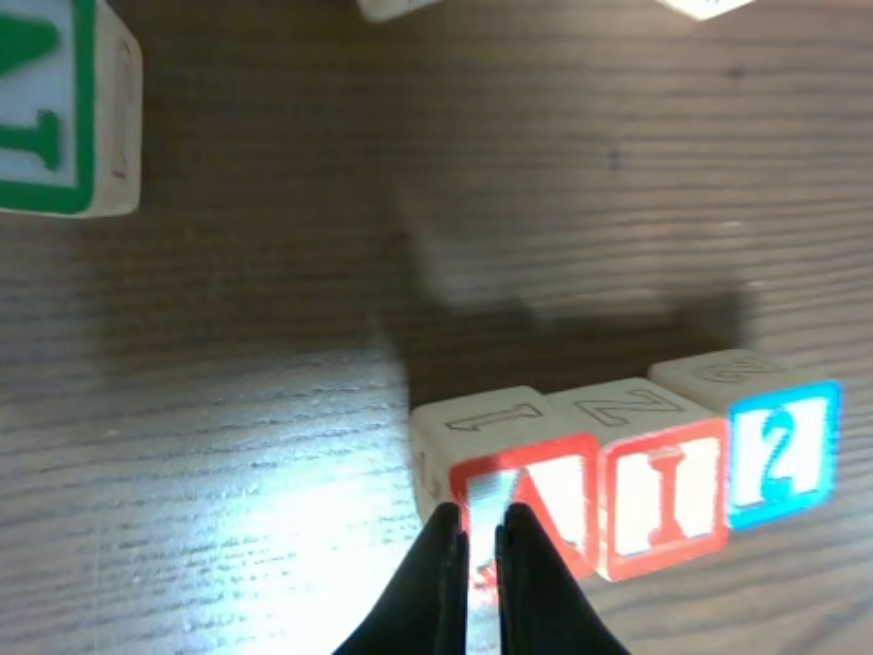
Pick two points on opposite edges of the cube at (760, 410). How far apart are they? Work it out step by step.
True size ≈ 4.0 cm
Opposite edges: (728, 351), (813, 507)
Size in the image = sqrt((813 - 728)^2 + (507 - 351)^2) = 178 px
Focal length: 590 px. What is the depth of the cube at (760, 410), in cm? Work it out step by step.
Depth = focal length * true size / size in the image = 590 * 4.0 / 178 = 13.3 cm
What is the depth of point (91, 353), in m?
0.11
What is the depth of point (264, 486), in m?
0.12
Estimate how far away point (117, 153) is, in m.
0.09
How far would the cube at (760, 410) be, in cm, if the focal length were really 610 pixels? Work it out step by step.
Depth = focal length * true size / size in the image = 610 * 4.0 / 178 = 13.7 cm
